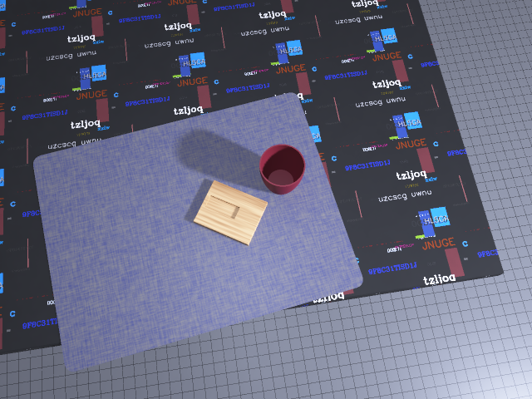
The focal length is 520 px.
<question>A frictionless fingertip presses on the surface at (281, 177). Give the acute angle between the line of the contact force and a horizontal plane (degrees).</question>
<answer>90°</answer>
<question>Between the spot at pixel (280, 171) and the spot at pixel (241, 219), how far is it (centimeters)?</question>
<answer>12.8cm</answer>
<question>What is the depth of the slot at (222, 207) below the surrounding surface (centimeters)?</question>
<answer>0.4cm</answer>
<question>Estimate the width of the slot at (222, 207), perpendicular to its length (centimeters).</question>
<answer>2.6cm</answer>
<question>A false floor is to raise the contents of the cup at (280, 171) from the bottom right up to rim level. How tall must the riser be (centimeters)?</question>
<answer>8.3cm</answer>
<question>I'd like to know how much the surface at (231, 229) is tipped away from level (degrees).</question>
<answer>0°</answer>
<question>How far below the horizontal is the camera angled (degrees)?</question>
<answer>71°</answer>
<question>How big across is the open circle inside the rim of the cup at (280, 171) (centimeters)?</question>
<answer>8.0cm</answer>
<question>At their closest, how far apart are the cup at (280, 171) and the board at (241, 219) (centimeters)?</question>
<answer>2.2cm</answer>
